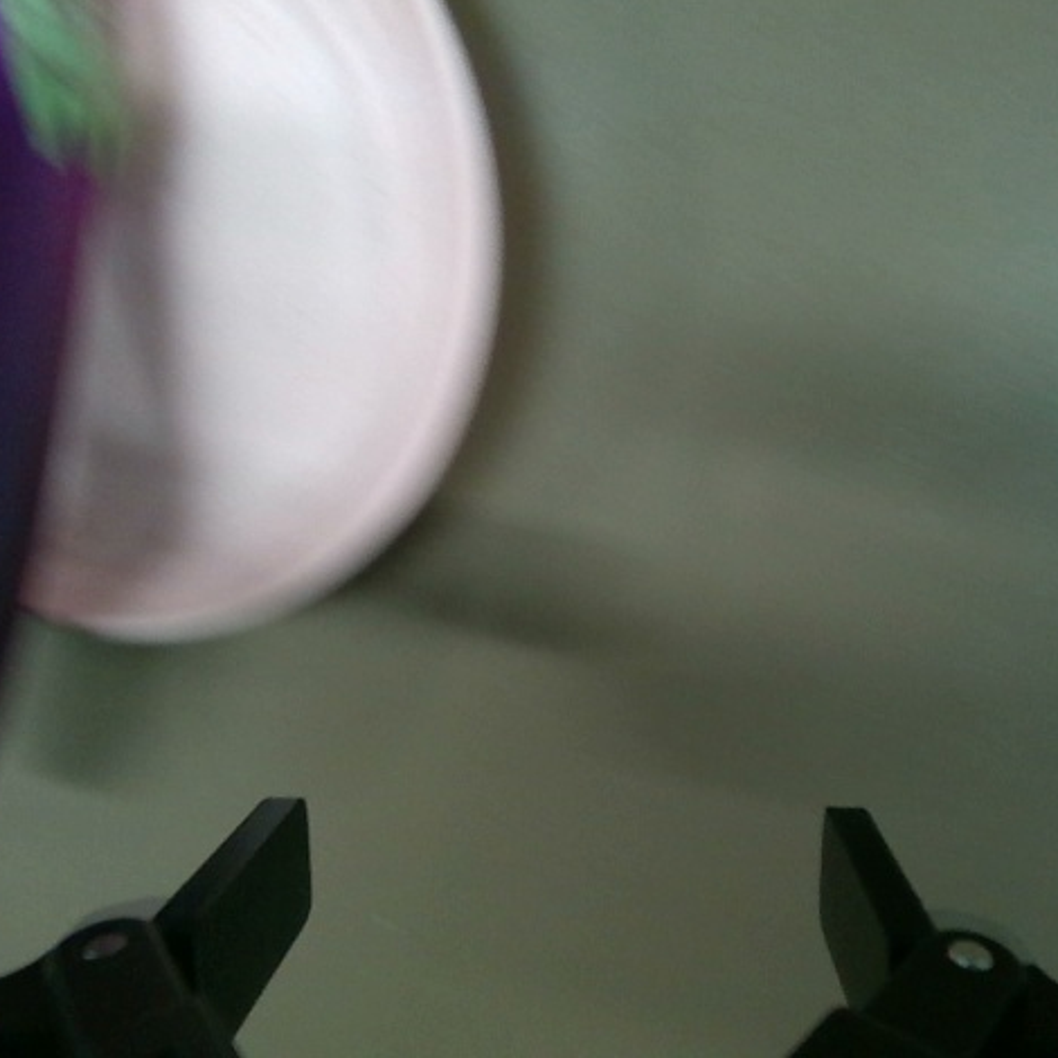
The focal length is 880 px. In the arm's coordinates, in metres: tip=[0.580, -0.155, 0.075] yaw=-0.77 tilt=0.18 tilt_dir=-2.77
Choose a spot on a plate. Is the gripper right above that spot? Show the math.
Plate: at (287, 305)
Going straight down, the gripper lands at: (606, 681)
Gap right in the image ≈ -0.076 m
Gap up in the image ≈ 0.102 m
Image right, in the arm's axes = (cos(yaw), sin(yaw)) = (cos(-0.77), sin(-0.77)) = (0.718, -0.696)
Image up, in the arm's axes = (-sin(yaw), cos(yaw)) = (0.696, 0.718)
Move = gap right × image right + gap up × image up = -0.076 × (0.718, -0.696) + 0.102 × (0.696, 0.718) = (0.016, 0.126) m
Goal = tip + move = (0.580, -0.155) + (0.016, 0.126) = (0.596, -0.029) m
Length of the move = √(0.016² + 0.126²) = 0.127 m
Lined up (within 0.02 m)? 0.127 ≥ 0.02, so no
